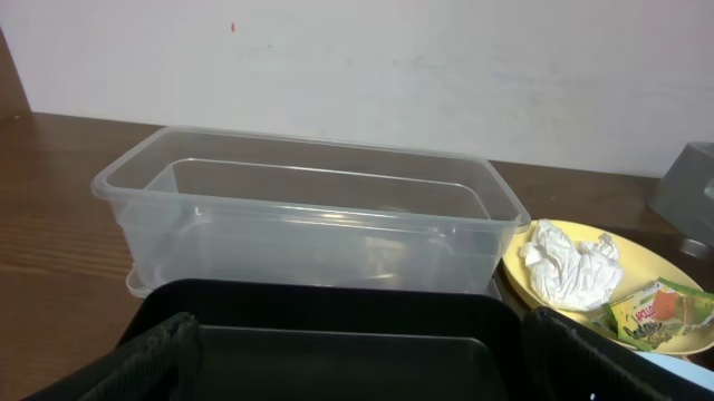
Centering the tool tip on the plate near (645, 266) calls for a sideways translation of 30.0 centimetres right.
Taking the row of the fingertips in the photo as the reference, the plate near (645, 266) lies above it.
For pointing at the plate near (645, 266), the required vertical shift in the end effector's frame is down.
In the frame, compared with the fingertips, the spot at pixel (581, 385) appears lower.
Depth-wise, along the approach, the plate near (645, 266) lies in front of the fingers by 23.8 centimetres.
